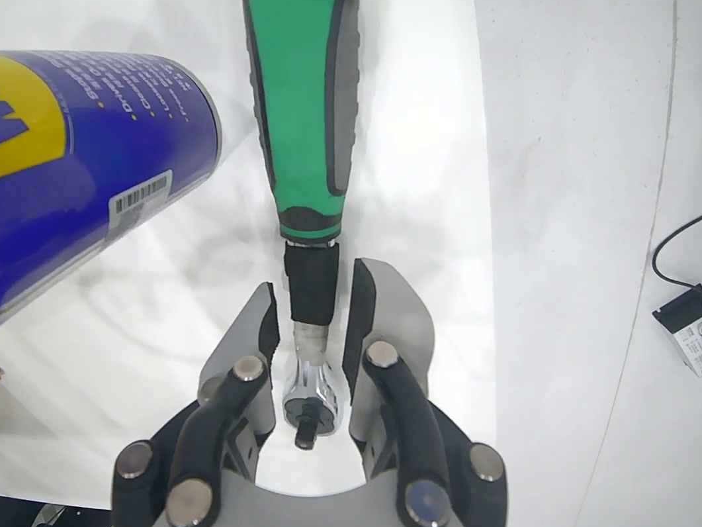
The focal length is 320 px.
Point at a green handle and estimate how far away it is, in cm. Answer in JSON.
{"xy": [299, 22], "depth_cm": 6.0}
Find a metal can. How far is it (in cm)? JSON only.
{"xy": [38, 157], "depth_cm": 4.9}
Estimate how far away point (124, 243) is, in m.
0.146
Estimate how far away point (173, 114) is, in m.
0.083
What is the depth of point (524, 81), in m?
0.549
